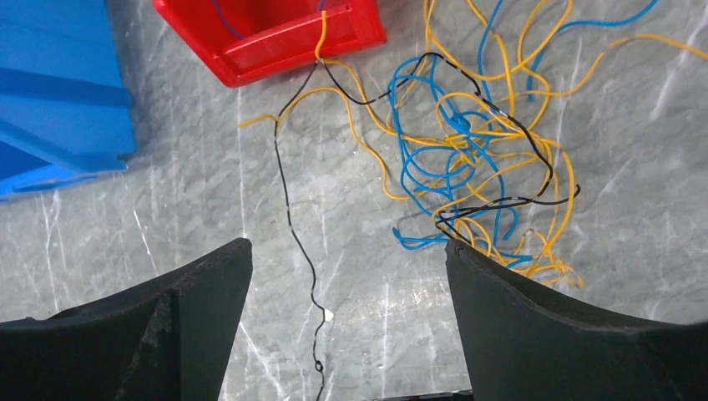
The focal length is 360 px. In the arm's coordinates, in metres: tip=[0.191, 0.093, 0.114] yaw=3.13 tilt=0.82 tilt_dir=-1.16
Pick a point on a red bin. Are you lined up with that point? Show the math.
Red bin: pixel (261, 56)
Spot straight below the gripper: (416, 206)
Error right in the picture ≈ -0.093 m
Error up in the picture ≈ 0.097 m
Picture right, in the arm's axes = (cos(yaw), sin(yaw)) = (cos(3.13), sin(3.13)) = (-1.000, 0.012)
Picture up, in the arm's axes = (-sin(yaw), cos(yaw)) = (-0.012, -1.000)
Move = error right × picture right + error up × picture up = -0.093 × (-1.000, 0.012) + 0.097 × (-0.012, -1.000) = (0.092, -0.098) m
Goal = tip + move = (0.191, 0.093) + (0.092, -0.098) = (0.283, -0.005) m
Distance to move = √(0.092² + (-0.098)²) = 0.134 m
Lined up (within 0.02 m)? 0.134 ≥ 0.02, so no
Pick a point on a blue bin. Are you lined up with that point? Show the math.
Blue bin: pixel (67, 138)
Spot straight below the gripper: (416, 206)
Error right in the picture ≈ -0.258 m
Error up in the picture ≈ 0.046 m
Picture right, in the arm's axes = (cos(yaw), sin(yaw)) = (cos(3.13), sin(3.13)) = (-1.000, 0.012)
Picture up, in the arm's axes = (-sin(yaw), cos(yaw)) = (-0.012, -1.000)
Move = error right × picture right + error up × picture up = -0.258 × (-1.000, 0.012) + 0.046 × (-0.012, -1.000) = (0.257, -0.049) m
Goal = tip + move = (0.191, 0.093) + (0.257, -0.049) = (0.448, 0.044) m
Distance to move = √(0.257² + (-0.049)²) = 0.262 m
Lined up (within 0.02 m)? 0.262 ≥ 0.02, so no
